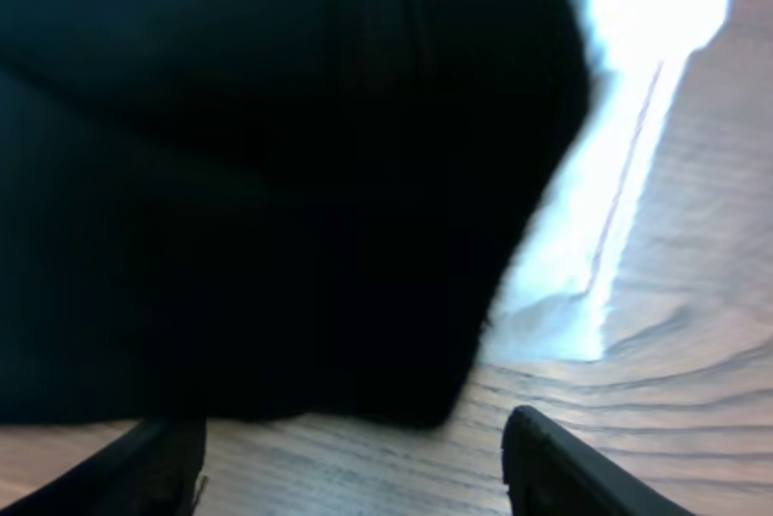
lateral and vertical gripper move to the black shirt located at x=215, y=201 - Left by 0.049 metres, up by 0.019 metres
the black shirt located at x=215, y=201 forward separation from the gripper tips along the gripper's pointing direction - 0.084 metres
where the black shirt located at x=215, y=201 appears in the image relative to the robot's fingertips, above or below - Above
